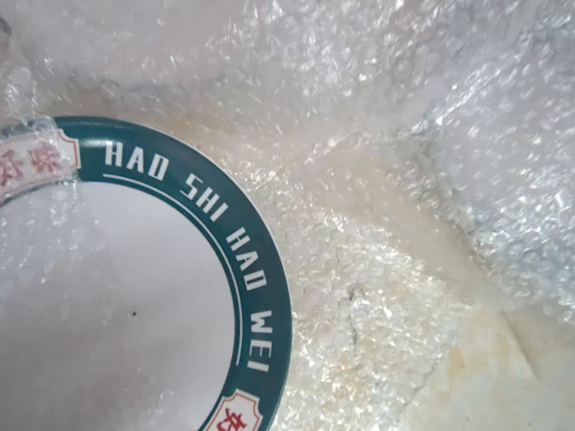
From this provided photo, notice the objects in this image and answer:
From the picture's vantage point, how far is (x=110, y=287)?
189 millimetres

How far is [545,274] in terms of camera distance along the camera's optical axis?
27.1 centimetres

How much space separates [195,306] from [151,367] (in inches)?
1.39

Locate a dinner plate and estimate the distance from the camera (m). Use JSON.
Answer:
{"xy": [73, 320], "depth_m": 0.180}

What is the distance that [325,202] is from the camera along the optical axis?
240 mm

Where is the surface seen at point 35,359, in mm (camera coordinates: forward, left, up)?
(171, 116, -62)

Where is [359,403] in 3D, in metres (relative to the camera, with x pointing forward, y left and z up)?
(0.214, -0.039, -0.098)

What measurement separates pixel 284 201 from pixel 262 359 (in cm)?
8.4

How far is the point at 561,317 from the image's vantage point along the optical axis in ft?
0.911

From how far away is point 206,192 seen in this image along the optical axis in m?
0.213

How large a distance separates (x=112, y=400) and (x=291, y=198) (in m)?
0.136

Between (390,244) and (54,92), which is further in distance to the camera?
(390,244)

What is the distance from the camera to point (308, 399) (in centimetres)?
20.5

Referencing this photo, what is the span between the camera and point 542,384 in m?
0.259

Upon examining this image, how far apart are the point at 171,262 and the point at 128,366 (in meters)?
0.052

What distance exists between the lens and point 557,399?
0.852ft

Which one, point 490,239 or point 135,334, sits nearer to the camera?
point 135,334

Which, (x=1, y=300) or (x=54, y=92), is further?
(x=54, y=92)
